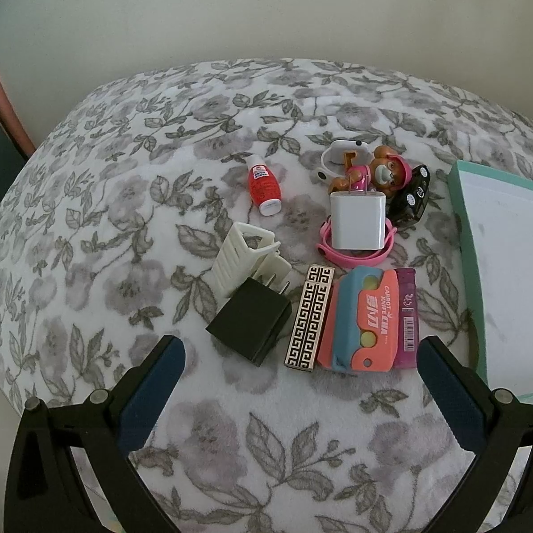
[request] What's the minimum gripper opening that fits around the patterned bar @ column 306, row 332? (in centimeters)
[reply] About 2.0 centimeters.
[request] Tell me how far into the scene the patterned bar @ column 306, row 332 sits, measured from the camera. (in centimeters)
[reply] It's about 18.5 centimeters away.
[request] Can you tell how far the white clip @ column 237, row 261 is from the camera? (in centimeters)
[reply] The white clip @ column 237, row 261 sits about 18.1 centimeters away.
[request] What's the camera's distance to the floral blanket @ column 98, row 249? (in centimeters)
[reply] 24.2 centimeters from the camera.
